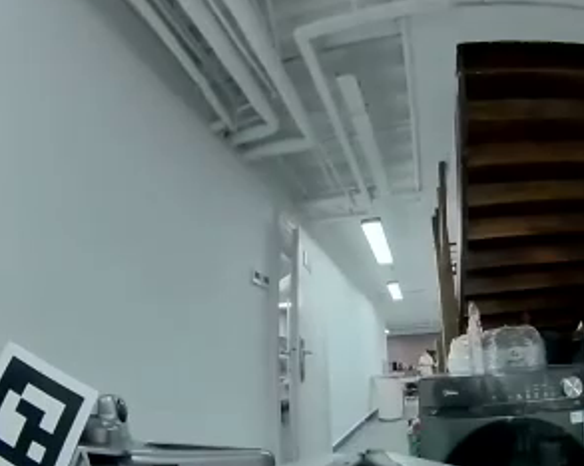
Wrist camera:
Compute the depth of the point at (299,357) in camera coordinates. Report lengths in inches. 79.3 in
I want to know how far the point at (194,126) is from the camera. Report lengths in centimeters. 165.3 cm
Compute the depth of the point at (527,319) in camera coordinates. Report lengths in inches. 76.9 in
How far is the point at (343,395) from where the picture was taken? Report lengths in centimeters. 297.5 cm
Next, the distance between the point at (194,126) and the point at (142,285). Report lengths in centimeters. 89.2 cm
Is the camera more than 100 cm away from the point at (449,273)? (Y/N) Y
